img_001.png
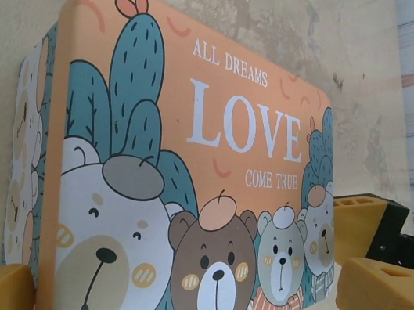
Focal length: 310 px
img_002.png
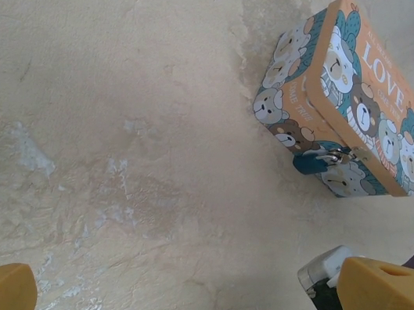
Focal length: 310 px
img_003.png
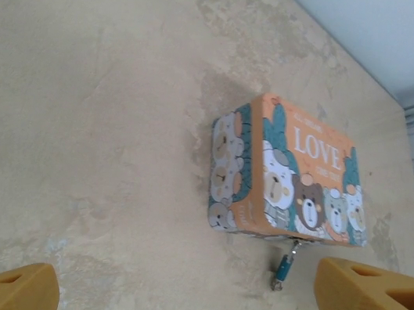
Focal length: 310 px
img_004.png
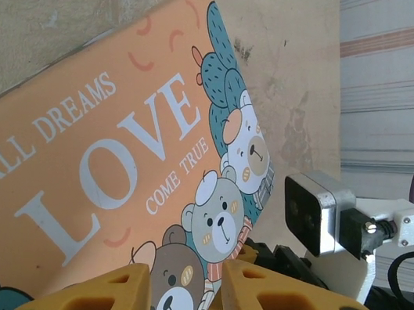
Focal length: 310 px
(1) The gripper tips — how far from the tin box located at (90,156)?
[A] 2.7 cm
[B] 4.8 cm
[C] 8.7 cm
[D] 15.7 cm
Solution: B
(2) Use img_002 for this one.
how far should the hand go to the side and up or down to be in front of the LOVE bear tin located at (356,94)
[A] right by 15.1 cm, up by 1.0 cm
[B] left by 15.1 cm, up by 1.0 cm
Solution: A
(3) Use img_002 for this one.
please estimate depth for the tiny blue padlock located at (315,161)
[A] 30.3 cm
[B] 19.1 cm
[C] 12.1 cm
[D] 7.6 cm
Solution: A
